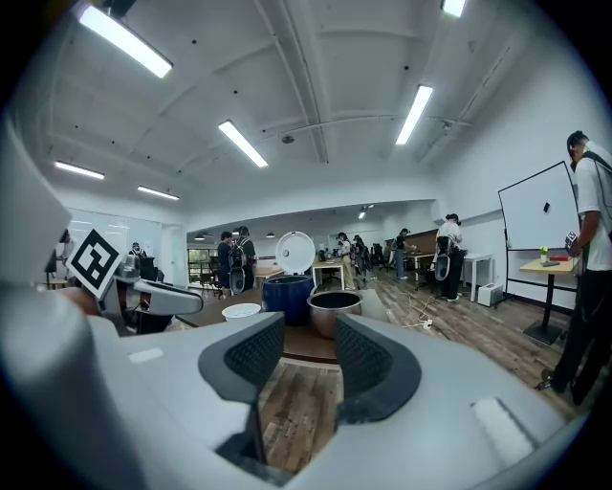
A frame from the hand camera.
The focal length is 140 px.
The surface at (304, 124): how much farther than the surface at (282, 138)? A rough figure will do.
0.5 metres

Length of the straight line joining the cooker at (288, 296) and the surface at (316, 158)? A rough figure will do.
3.8 metres

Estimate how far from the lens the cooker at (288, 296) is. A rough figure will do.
0.6 metres

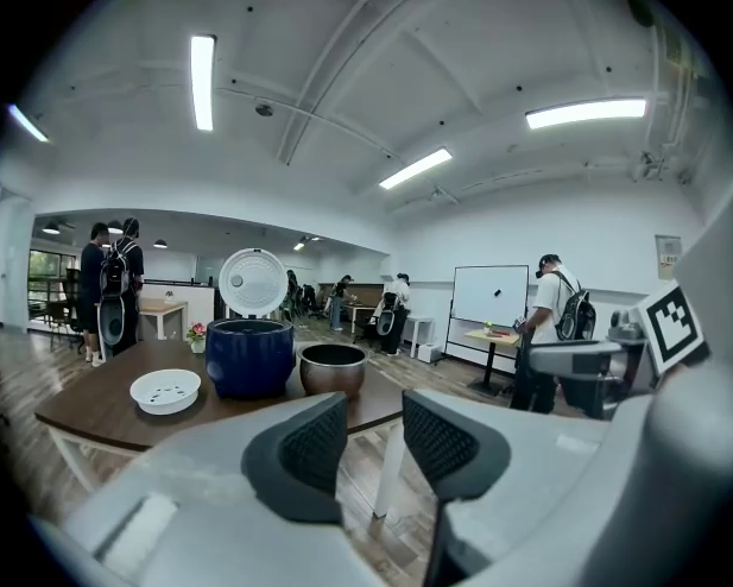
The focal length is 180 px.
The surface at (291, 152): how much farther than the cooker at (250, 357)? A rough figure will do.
2.1 metres

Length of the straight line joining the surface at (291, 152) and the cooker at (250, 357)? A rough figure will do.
3.4 metres

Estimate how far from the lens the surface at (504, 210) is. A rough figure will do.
2.3 metres

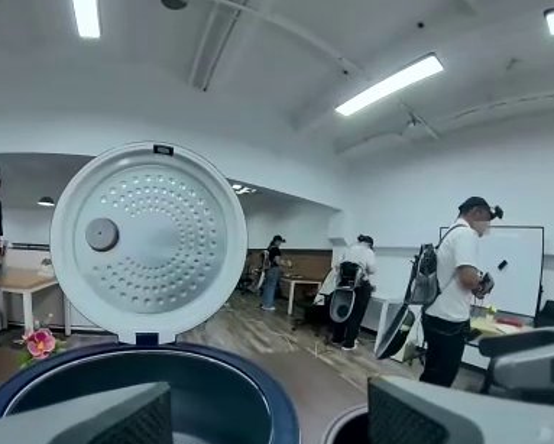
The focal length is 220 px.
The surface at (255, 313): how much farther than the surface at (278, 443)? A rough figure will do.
3.8 metres

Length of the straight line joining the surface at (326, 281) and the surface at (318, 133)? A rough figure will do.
2.5 metres

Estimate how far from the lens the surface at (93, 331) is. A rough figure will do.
1.9 metres

